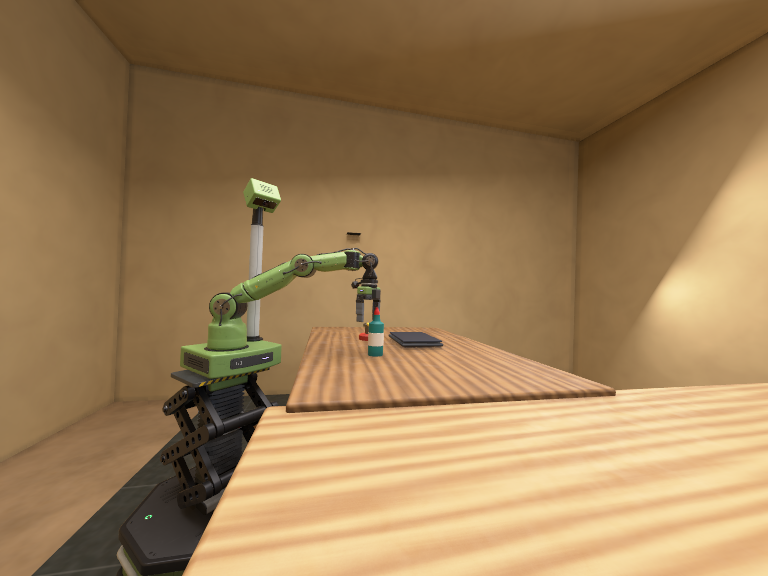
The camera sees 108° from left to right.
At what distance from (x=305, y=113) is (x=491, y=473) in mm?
3263

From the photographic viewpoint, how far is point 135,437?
1.896 metres

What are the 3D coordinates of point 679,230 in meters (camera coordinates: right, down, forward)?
(2.595, -0.505, 2.449)

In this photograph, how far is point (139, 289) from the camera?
2.491m

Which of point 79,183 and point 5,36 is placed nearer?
point 5,36

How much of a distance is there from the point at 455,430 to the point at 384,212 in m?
2.638

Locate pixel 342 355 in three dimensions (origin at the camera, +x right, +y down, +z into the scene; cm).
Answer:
(-16.0, 26.1, 107.6)

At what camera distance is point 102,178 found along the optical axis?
2232 mm

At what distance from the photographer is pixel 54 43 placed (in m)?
1.809

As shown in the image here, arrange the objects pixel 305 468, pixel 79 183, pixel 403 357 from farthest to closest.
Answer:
1. pixel 79 183
2. pixel 403 357
3. pixel 305 468

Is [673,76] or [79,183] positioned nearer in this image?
[79,183]

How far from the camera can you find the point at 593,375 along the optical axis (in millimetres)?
3174

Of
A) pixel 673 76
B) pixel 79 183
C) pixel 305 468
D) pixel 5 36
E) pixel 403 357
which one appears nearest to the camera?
pixel 305 468

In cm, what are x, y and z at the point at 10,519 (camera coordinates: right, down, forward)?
(-163.1, 101.1, 121.7)

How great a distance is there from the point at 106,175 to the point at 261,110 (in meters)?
1.411

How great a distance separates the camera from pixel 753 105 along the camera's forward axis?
6.714ft

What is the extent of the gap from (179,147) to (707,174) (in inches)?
179.11

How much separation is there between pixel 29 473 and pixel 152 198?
81.87 inches

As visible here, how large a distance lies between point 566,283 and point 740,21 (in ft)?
7.687

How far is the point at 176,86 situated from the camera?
255.9 cm

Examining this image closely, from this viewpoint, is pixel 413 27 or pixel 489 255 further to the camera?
pixel 489 255

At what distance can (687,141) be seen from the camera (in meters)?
2.417

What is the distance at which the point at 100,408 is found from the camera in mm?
2301
